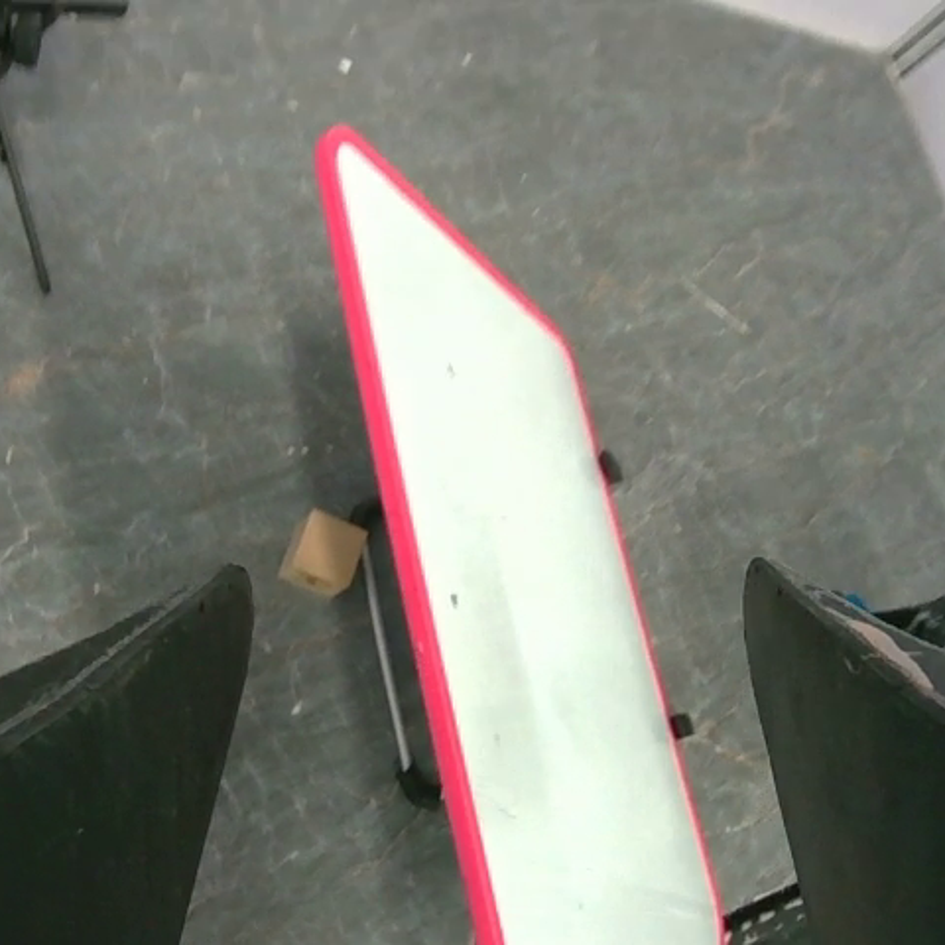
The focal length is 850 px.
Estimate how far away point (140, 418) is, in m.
0.413
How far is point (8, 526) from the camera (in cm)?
37.2
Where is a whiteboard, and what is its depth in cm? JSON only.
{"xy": [569, 812], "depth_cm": 29.1}
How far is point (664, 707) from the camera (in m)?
0.471
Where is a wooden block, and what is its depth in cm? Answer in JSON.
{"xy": [327, 546], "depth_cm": 40.8}
